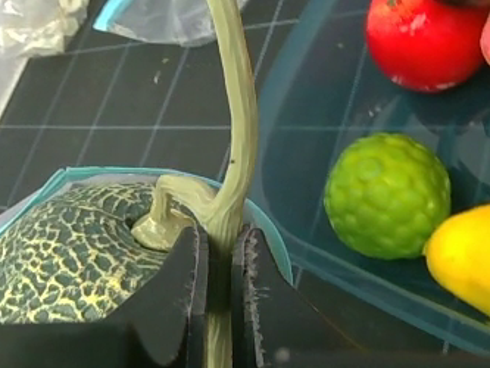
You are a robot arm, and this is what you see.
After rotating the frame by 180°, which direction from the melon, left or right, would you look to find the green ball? left
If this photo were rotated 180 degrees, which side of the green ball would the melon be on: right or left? right
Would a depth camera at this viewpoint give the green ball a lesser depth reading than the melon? no
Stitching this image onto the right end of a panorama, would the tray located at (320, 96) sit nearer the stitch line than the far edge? no
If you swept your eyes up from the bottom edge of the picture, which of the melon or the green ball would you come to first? the melon
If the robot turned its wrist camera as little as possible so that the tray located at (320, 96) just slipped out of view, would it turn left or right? left
